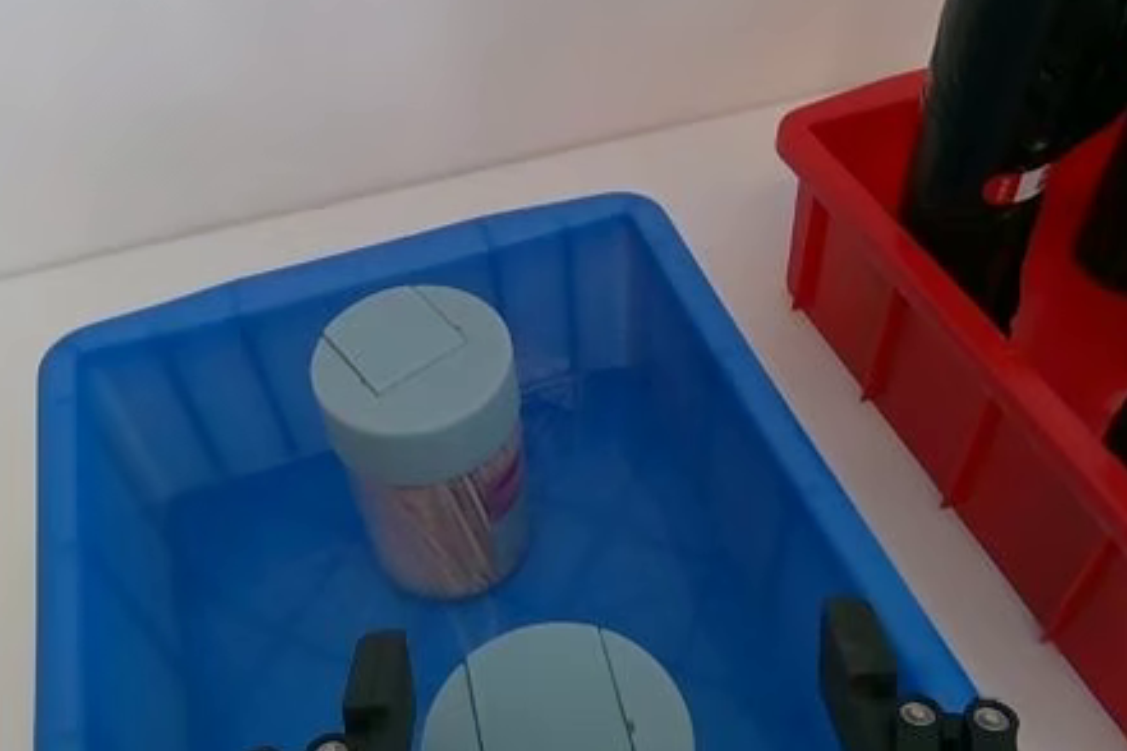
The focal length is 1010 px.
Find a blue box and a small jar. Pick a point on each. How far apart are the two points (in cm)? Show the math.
Blue box: pixel (208, 588), depth ≈ 28.7 cm
Small jar: pixel (412, 381), depth ≈ 23.4 cm
Difference across the image ≈ 9.2 cm
Depth difference = 28.7 - 23.4 = 5.3 cm
Distance = √(difference across the image² + depth difference²) = √(9.2² + 5.3²) = 10.6 cm
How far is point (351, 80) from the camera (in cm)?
37.9
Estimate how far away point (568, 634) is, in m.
0.187
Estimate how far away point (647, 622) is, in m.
0.276
